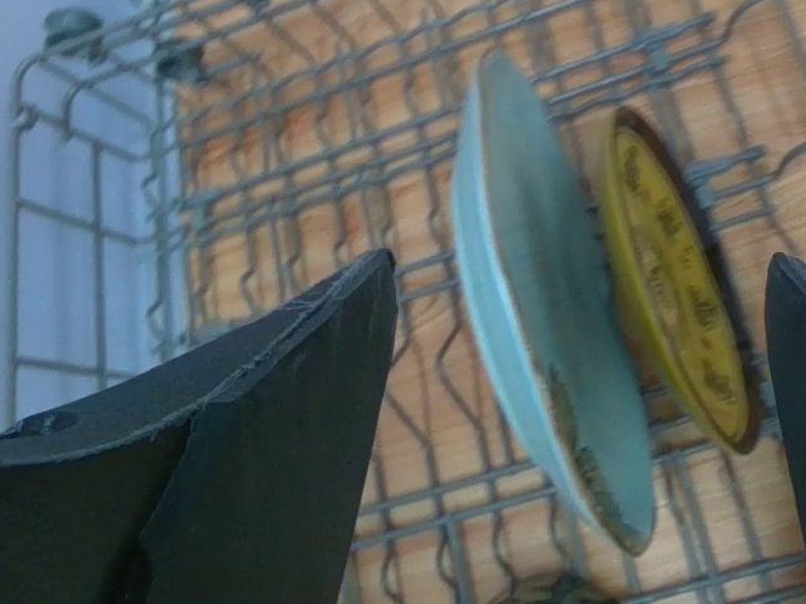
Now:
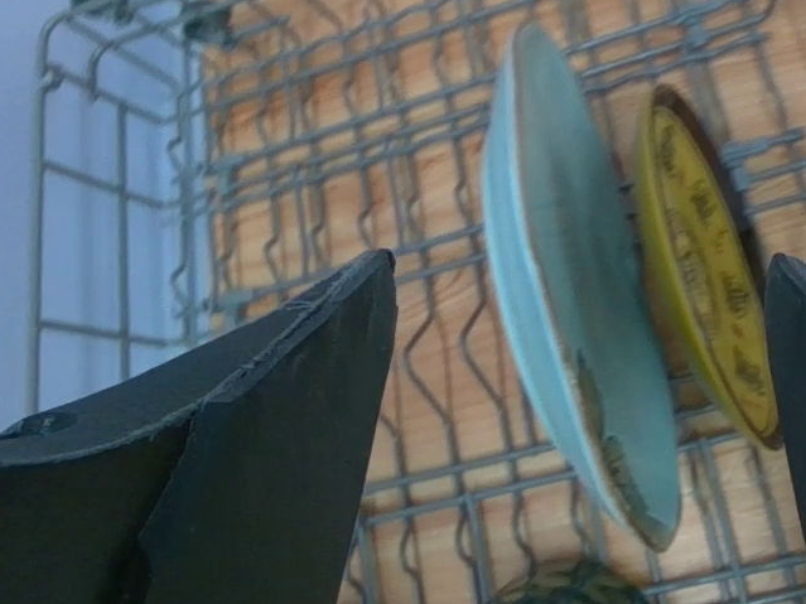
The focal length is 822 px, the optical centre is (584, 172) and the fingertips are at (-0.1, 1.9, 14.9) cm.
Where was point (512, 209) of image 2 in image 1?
[482, 229]
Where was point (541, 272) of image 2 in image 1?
[512, 291]
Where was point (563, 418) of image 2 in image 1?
[537, 430]
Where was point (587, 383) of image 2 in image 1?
[560, 397]
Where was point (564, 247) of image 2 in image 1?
[535, 269]
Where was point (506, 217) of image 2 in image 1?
[476, 238]
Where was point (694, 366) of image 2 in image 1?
[665, 379]
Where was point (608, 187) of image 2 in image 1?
[577, 209]
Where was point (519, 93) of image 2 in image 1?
[485, 116]
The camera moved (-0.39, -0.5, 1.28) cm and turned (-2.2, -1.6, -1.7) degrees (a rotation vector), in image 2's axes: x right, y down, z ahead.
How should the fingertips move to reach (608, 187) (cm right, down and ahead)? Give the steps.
Same point in image 1: (577, 209)
Lens distortion: small, but there's too little parallax to triangulate reliably
Estimated depth ~ 39.0 cm
Right of the camera = (x - centre x) * depth / focal length = (608 - 584) * 39.0 / 822 = 1.1 cm
Down from the camera = (y - centre y) * depth / focal length = (187 - 172) * 39.0 / 822 = 0.7 cm
From the fingertips = (right, down, depth) - fingertips = (1.1, 0.7, 39.0) - (-0.1, 1.9, 14.9) = (1.2, -1.2, 24.1) cm
Would closing now pinch that exact spot? no
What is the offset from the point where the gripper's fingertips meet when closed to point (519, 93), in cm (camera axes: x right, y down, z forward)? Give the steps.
Same point in image 1: (485, 116)
Lens distortion: small, but there's too little parallax to triangulate reliably
Estimated depth ~ 27.1 cm
Right of the camera = (x - centre x) * depth / focal length = (519 - 584) * 27.1 / 822 = -2.1 cm
Down from the camera = (y - centre y) * depth / focal length = (93 - 172) * 27.1 / 822 = -2.6 cm
From the fingertips = (right, down, depth) - fingertips = (-2.1, -2.6, 27.1) - (-0.1, 1.9, 14.9) = (-2.0, -4.5, 12.2) cm
Would closing now pinch that exact spot? no
